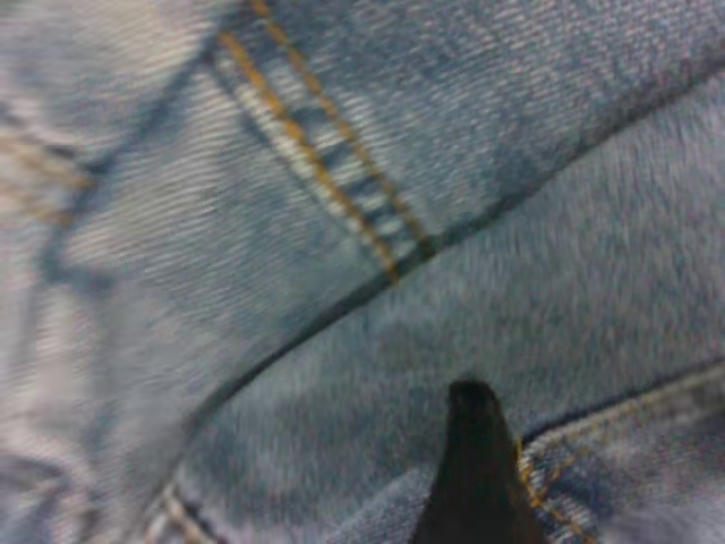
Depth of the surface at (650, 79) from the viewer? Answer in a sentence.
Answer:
The camera's distance to the surface at (650, 79) comes out to 125mm.
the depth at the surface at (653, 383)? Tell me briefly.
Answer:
The surface at (653, 383) lies at roughly 123mm from the camera.
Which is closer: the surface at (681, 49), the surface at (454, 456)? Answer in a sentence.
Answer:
Looking at the surface at (681, 49) and the surface at (454, 456), what sits nearer the lens is the surface at (454, 456).
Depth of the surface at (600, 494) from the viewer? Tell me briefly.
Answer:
The camera is separated from the surface at (600, 494) by 120mm.
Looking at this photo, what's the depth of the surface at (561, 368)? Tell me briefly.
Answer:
The scene depth at the surface at (561, 368) is 123mm.
